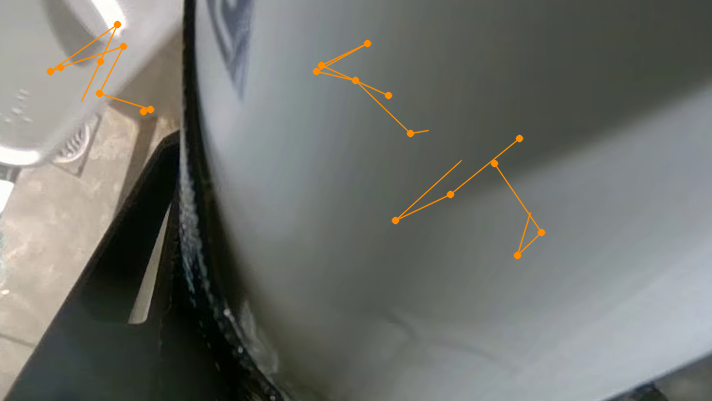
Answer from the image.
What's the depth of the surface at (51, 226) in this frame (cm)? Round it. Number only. 82
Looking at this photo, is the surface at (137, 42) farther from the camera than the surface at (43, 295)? No
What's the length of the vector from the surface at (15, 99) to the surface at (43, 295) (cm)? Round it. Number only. 59
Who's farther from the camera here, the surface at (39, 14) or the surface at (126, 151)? surface at (126, 151)
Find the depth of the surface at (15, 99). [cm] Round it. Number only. 29
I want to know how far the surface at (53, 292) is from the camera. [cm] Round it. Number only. 80
